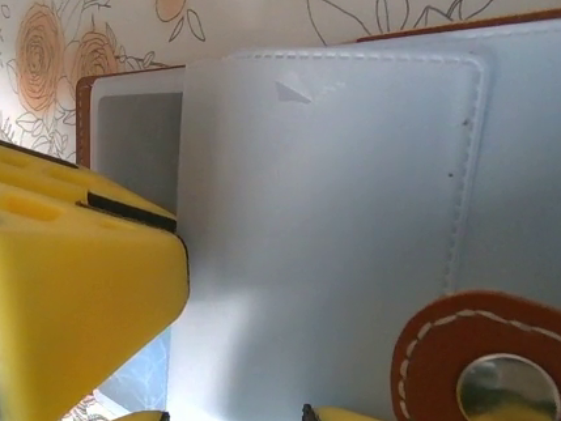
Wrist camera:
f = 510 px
Find the real distance, not the image one, between the spot at pixel x=153, y=232 and the spot at pixel x=458, y=34. Answer: Around 5.9 centimeters, point to point.
Range to the spot at pixel x=293, y=148? Answer: It's 9.4 centimeters away.
What distance is the spot at pixel x=500, y=217 from the camera at? Answer: I'd say 7.9 centimeters.
